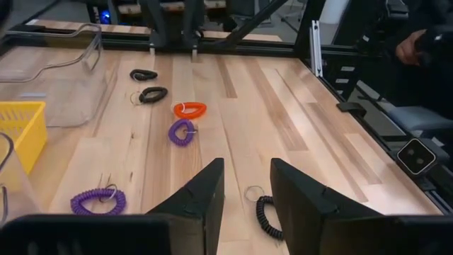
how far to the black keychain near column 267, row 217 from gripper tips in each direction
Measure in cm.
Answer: 3.8 centimeters right; 14.2 centimeters down; 13.2 centimeters forward
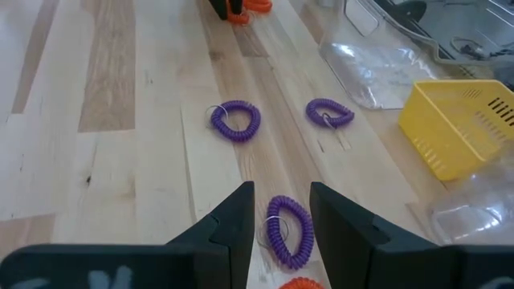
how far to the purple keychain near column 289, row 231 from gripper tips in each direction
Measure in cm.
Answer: 1.4 centimeters right; 8.1 centimeters down; 7.5 centimeters forward
